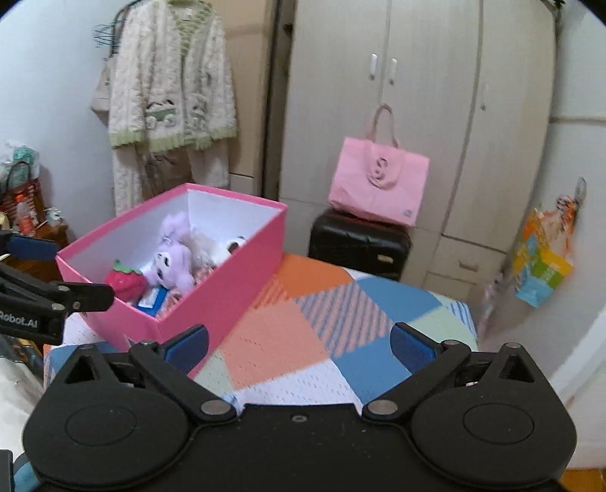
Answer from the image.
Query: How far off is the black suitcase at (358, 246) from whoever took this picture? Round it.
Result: About 93 centimetres
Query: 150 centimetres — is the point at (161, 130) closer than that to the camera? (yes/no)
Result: Yes
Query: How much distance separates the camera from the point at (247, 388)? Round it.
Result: About 28 centimetres
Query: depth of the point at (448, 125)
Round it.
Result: About 83 centimetres
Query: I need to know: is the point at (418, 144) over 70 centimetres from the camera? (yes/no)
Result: Yes
